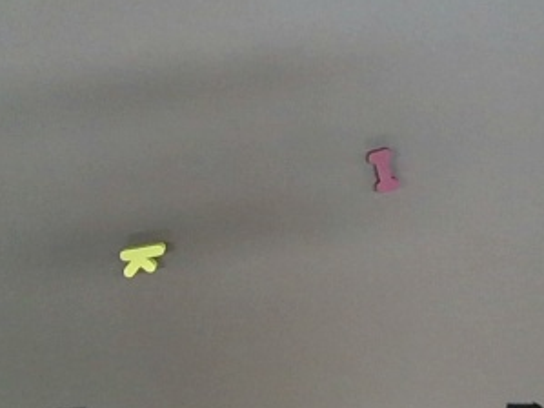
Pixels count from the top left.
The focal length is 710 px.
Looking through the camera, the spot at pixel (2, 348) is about 0.587 m away.
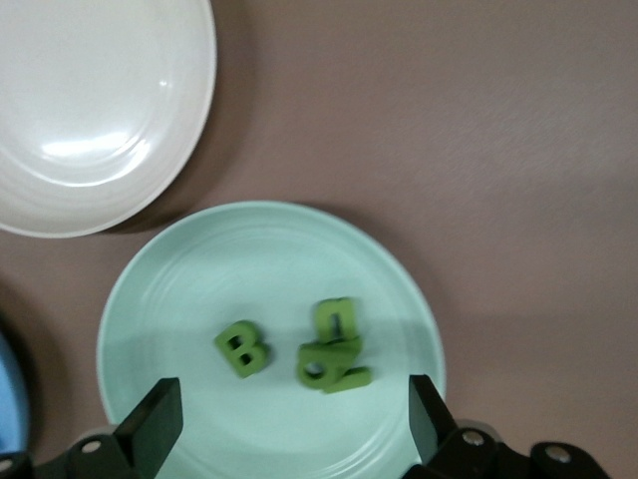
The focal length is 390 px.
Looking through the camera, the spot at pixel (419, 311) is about 0.207 m away.
